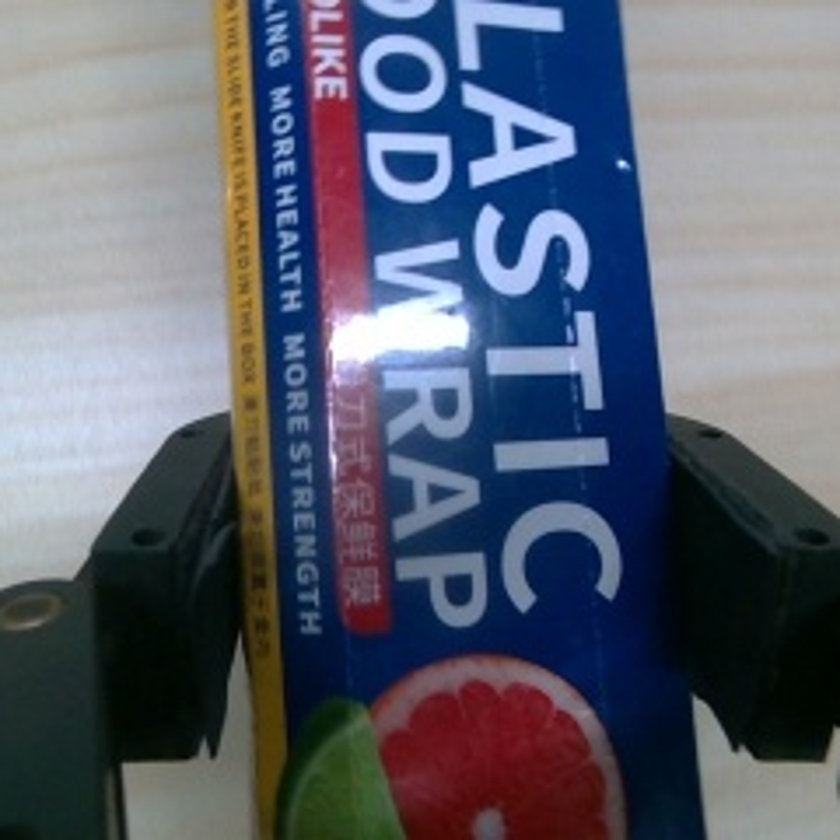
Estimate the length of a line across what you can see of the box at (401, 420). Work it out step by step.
Physical size ≈ 4.8 cm
Opposite edges: (234, 430), (661, 407)
Size in the image = sqrt((661 - 234)^2 + (430 - 407)^2) = 428 px
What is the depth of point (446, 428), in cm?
8.0
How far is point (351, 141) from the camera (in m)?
0.082
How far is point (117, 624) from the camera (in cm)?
7.1
